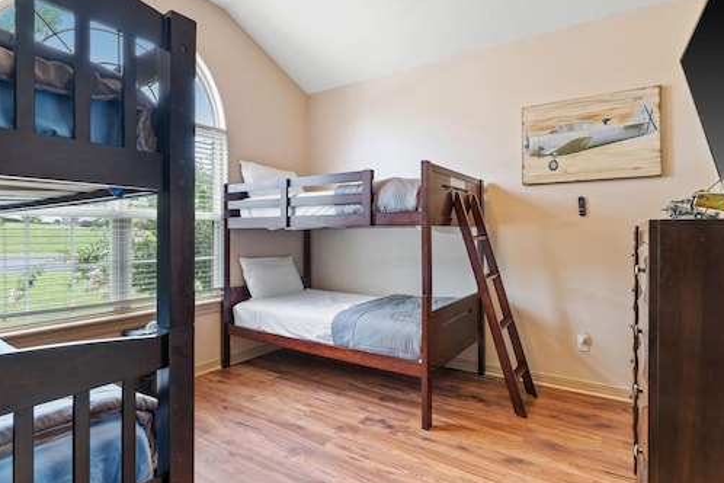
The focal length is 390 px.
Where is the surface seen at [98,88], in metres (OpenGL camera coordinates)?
(-0.61, 0.36, -0.95)

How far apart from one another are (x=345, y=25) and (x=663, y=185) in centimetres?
265

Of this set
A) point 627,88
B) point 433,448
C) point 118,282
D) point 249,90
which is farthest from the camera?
point 249,90

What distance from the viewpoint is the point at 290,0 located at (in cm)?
308

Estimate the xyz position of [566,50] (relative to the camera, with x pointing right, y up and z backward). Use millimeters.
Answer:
(1486, 1389, -2648)

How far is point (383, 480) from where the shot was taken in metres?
1.83

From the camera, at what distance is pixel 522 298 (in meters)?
2.90

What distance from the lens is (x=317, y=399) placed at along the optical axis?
2738 mm

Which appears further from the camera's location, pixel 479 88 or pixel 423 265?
pixel 479 88

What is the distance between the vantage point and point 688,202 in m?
1.16

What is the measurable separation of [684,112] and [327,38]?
2737mm

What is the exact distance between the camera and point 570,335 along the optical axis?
8.91 feet

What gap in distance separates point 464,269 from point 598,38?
76.1 inches

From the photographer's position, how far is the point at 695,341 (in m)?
0.89

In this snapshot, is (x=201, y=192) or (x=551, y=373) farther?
(x=201, y=192)

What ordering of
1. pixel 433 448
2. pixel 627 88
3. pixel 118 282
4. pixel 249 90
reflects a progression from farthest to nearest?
pixel 249 90 → pixel 118 282 → pixel 627 88 → pixel 433 448

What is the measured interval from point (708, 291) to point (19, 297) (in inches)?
129

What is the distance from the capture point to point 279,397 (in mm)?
2783

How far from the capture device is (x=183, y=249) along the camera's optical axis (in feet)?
3.45

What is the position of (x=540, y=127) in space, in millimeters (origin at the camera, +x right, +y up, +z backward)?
(1329, 851, -2750)

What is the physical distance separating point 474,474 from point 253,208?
7.90 ft

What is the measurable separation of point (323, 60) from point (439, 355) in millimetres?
2803
